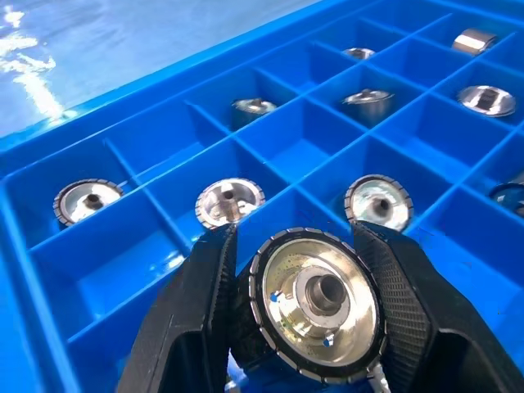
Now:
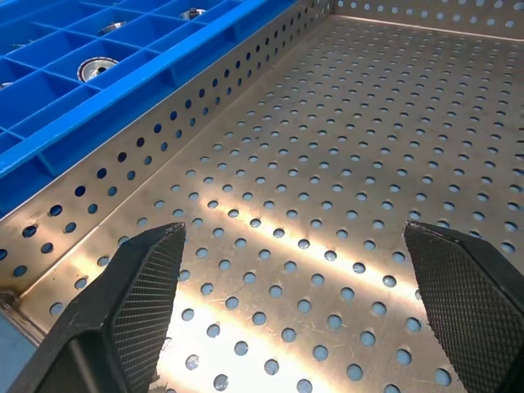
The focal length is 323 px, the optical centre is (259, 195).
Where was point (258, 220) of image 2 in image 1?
out of view
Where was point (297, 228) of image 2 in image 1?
out of view
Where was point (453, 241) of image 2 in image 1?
on the gripper
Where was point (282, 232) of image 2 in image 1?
out of view
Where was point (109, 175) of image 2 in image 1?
out of view
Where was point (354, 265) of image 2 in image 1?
out of view
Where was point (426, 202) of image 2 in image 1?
out of view
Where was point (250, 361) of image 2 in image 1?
out of view
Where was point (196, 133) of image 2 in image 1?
out of view
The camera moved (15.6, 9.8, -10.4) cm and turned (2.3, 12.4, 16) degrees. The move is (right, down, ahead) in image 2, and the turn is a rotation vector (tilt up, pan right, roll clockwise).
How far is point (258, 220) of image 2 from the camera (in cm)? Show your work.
In image 1: out of view, so can't triangulate
Estimated depth ≈ 20.2 cm
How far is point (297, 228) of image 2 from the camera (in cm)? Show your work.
In image 1: out of view, so can't triangulate
Estimated depth ≈ 19.5 cm
